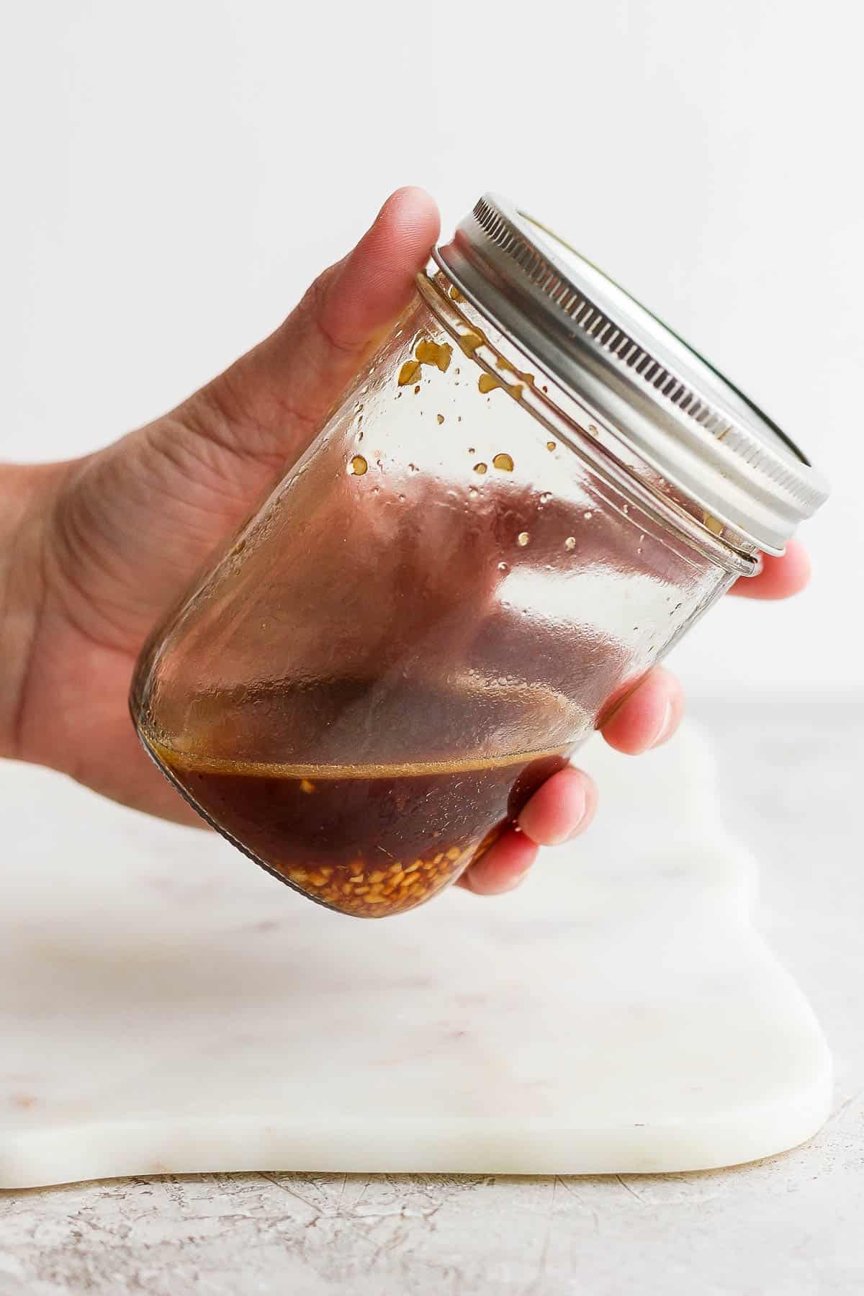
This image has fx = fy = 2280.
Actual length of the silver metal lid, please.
I'd guess 8.5 cm.
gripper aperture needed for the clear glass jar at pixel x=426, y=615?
The clear glass jar at pixel x=426, y=615: about 7.8 cm.
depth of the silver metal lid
The silver metal lid sits about 42.3 cm away.
